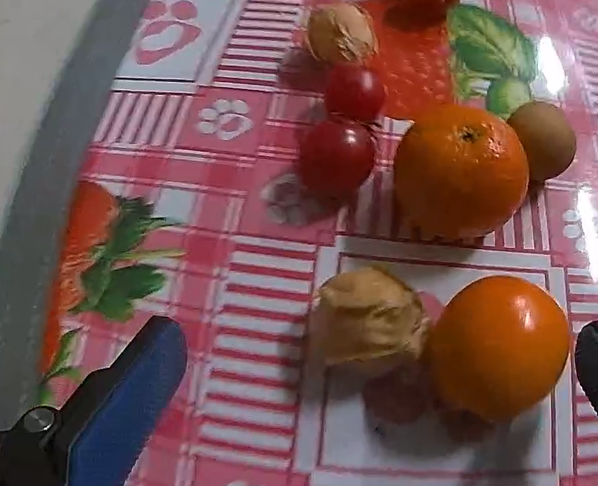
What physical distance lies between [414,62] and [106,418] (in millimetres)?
160

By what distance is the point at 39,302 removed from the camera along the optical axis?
4.92 inches

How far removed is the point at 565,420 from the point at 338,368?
66 mm

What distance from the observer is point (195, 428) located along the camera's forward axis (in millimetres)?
119

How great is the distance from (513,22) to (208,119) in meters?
0.14

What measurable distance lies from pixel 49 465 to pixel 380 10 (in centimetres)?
19.8

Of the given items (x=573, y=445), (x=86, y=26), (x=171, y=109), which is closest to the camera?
(x=573, y=445)

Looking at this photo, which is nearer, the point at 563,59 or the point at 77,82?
the point at 77,82

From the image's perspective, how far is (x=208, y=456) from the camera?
4.53 inches

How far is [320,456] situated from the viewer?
0.11 m

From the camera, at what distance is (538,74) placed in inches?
6.46

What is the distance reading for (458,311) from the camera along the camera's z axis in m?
0.10

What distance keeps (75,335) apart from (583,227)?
0.17m

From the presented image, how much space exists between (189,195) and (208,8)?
0.324 feet

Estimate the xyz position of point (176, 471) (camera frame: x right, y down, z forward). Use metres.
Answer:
(-0.035, 0.062, 0.113)

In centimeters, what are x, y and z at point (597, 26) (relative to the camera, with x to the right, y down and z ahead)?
(14.6, -10.5, 17.8)

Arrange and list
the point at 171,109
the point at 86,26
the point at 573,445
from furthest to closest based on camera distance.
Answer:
the point at 171,109 > the point at 86,26 > the point at 573,445

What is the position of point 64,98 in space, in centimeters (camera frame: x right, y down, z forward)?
(-7.8, -4.3, 13.3)

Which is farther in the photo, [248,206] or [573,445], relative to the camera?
[248,206]

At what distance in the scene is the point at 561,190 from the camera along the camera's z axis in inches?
5.57

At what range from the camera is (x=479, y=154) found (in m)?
0.11

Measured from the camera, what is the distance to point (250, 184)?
15.0cm

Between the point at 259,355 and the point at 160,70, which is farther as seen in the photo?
the point at 160,70
